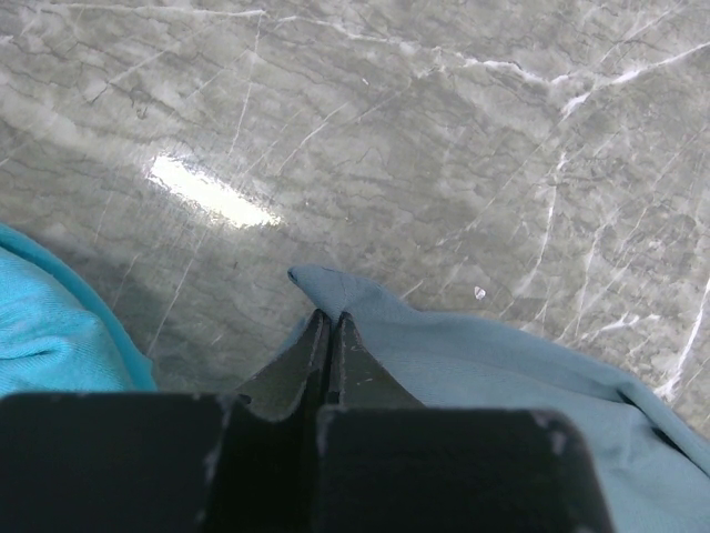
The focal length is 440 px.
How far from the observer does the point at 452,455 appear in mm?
31

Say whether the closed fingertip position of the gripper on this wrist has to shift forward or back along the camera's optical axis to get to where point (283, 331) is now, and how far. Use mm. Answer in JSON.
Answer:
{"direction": "forward", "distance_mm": 63}

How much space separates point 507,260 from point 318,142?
11.9 cm

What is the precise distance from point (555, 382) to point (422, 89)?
0.172 meters

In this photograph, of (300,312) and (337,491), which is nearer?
(337,491)

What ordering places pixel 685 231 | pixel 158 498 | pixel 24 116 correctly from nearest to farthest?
pixel 158 498, pixel 24 116, pixel 685 231

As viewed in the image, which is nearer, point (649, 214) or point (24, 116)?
point (24, 116)

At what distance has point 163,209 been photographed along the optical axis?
0.197 metres

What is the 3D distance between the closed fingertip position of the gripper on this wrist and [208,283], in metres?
0.083

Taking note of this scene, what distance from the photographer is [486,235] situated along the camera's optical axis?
23.4 centimetres

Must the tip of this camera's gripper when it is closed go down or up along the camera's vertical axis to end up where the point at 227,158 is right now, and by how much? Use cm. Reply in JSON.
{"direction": "up", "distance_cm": 6.9}

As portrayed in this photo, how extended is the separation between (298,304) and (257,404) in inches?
5.56

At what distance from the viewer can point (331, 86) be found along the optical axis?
0.211 metres

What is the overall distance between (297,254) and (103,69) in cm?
11.8

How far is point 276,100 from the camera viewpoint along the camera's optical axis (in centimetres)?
20.6

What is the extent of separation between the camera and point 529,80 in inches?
9.25

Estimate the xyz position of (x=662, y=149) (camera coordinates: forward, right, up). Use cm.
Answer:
(25.7, 18.5, 7.2)

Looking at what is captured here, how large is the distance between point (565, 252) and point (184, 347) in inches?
8.22

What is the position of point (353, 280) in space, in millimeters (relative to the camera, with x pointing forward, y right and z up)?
(205, 0, -5)

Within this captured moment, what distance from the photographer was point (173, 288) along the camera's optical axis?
0.199 metres

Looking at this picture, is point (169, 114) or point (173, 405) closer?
point (173, 405)

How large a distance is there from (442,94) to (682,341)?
8.41 inches

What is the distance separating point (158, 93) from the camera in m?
0.194

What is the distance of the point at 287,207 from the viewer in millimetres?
209

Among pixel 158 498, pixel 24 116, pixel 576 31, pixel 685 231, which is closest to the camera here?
pixel 158 498

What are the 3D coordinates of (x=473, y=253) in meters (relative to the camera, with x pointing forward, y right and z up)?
(0.232, 0.064, 0.008)

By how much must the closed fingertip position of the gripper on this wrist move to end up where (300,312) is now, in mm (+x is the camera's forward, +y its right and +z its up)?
(64, -20, -4)
